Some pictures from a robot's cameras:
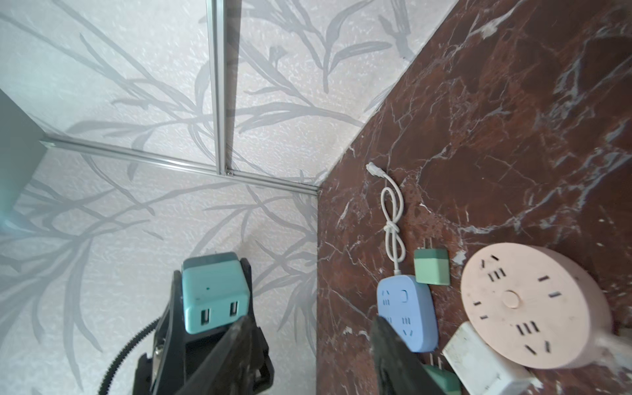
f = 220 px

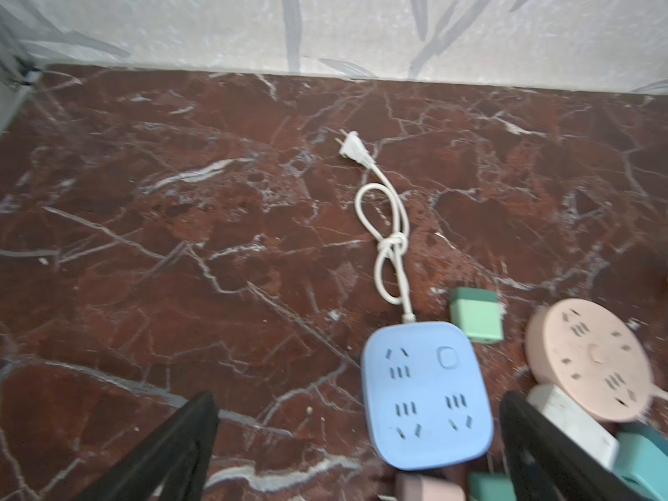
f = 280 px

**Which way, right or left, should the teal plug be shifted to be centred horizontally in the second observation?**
left

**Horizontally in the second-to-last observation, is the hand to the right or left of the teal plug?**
right

